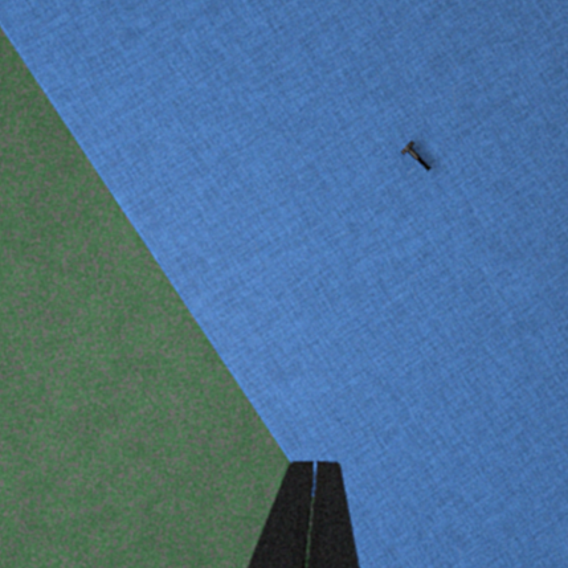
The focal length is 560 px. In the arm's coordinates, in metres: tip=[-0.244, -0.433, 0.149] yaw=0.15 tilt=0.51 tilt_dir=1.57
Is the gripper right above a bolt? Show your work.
Bolt: pixel (415, 155)
Spot straight below the gripper: (312, 351)
Gap right in the image ≈ 0.062 m
Gap up in the image ≈ 0.120 m
Image right, in the arm's axes = (cos(yaw), sin(yaw)) = (cos(0.15), sin(0.15)) = (0.989, 0.149)
Image up, in the arm's axes = (-sin(yaw), cos(yaw)) = (-0.149, 0.989)
Move = gap right × image right + gap up × image up = 0.062 × (0.989, 0.149) + 0.120 × (-0.149, 0.989) = (0.043, 0.128) m
Goal = tip + move = (-0.244, -0.433) + (0.043, 0.128) = (-0.201, -0.305) m
Length of the move = √(0.043² + 0.128²) = 0.135 m
Lined up (within 0.02 m)? 0.135 ≥ 0.02, so no
